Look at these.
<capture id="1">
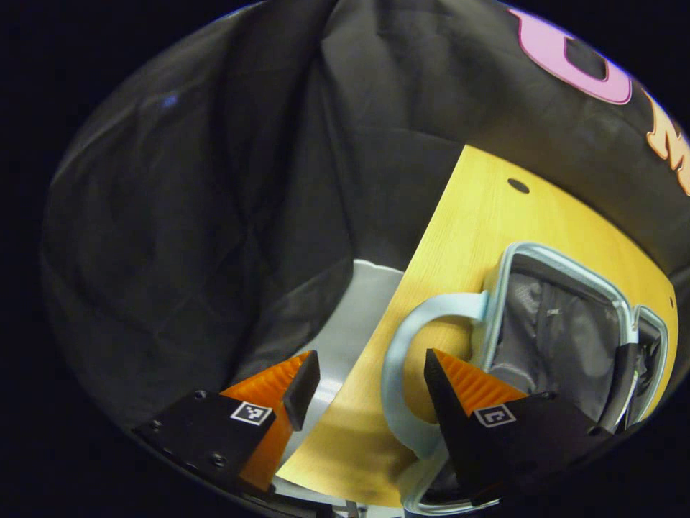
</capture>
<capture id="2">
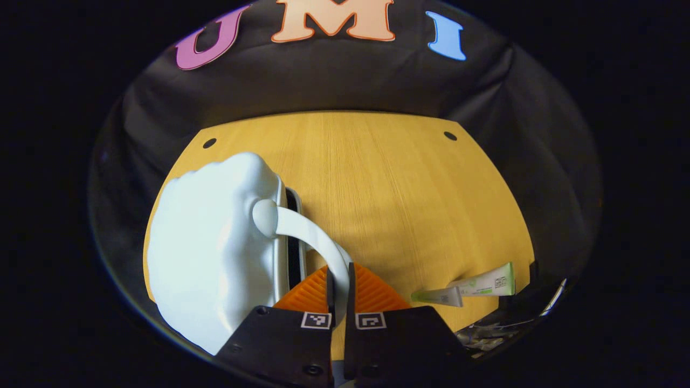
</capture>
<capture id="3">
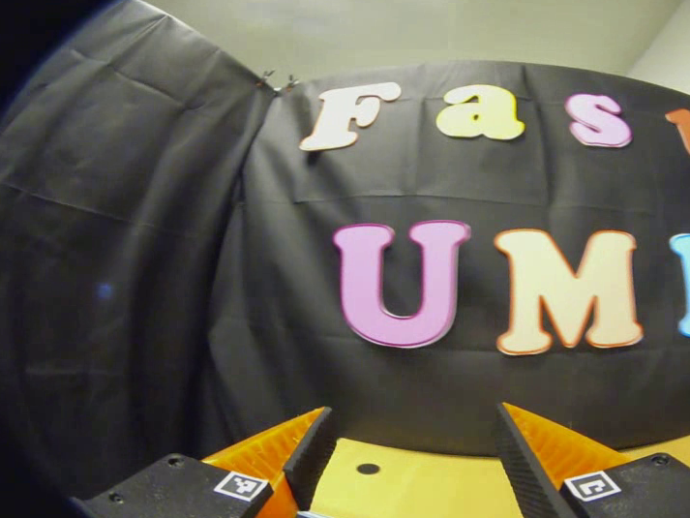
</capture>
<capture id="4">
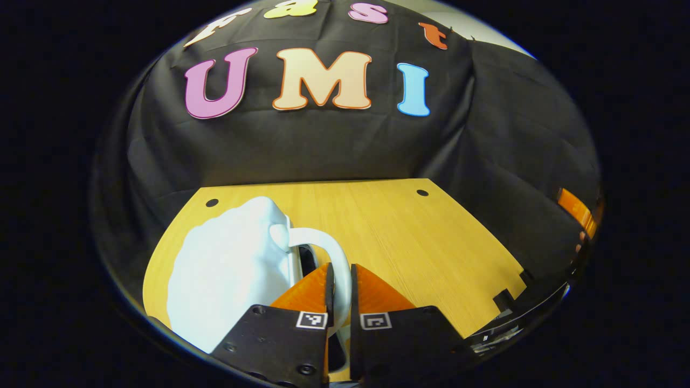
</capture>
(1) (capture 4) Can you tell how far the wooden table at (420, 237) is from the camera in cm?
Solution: Somewhere near 46.2 centimetres.
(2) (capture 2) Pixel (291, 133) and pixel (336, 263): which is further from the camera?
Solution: The farther one is pixel (291, 133).
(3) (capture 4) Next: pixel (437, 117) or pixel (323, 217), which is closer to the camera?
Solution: Pixel (323, 217) is the nearer one.
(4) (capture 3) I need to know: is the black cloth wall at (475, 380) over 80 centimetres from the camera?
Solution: No.
